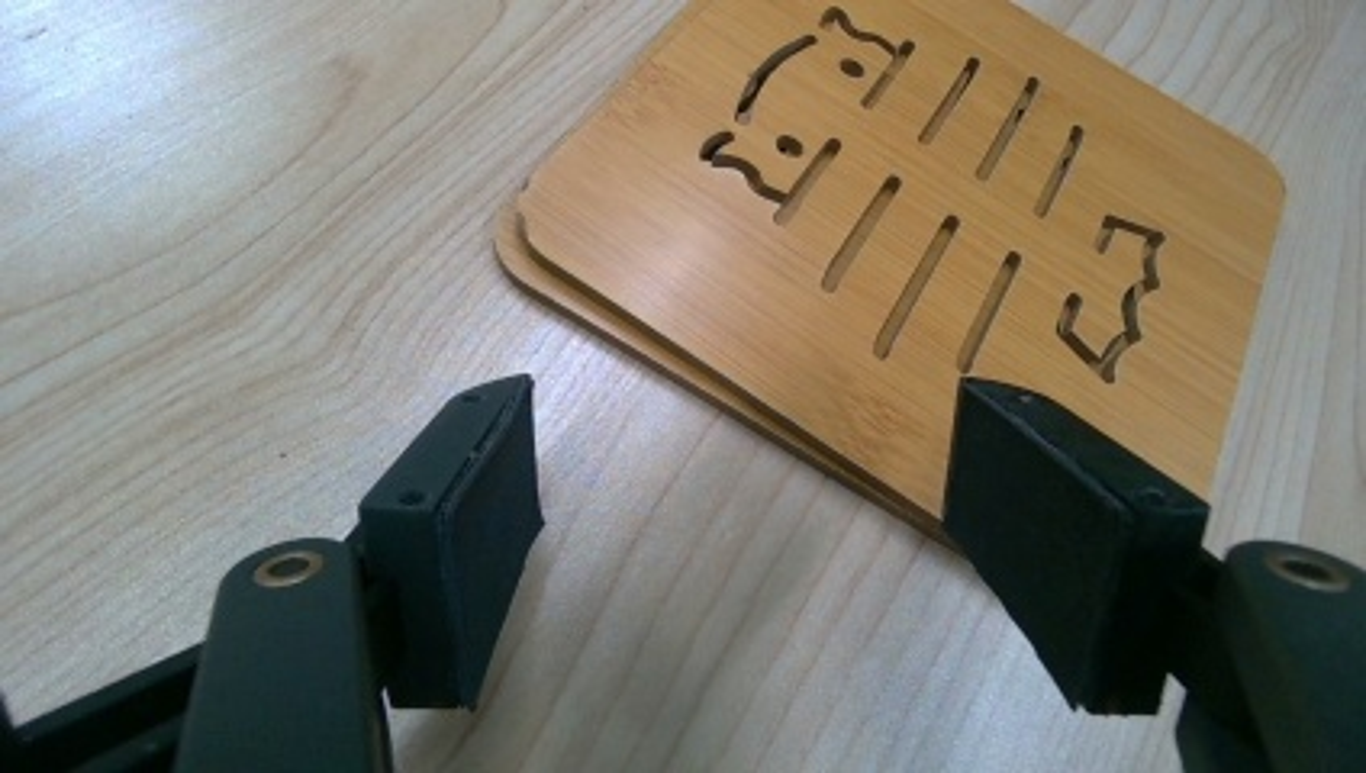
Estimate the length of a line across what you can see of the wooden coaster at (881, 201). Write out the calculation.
True size ≈ 14.0 cm
Edges: (646, 62), (1223, 422)
Size in pixels = √((1223 - 646)² + (422 - 62)²) = 680 px
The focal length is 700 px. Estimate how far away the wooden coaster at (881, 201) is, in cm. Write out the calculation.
Distance from the camera = focal length × true size / size in pixels = 700 × 14.0 / 680 = 14.4 cm
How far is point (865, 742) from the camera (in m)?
0.111
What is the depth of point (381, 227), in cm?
13.1
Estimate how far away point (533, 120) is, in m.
0.147
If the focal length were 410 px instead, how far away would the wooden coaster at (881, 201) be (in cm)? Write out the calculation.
Distance from the camera = focal length × true size / size in pixels = 410 × 14.0 / 680 = 8.4 cm
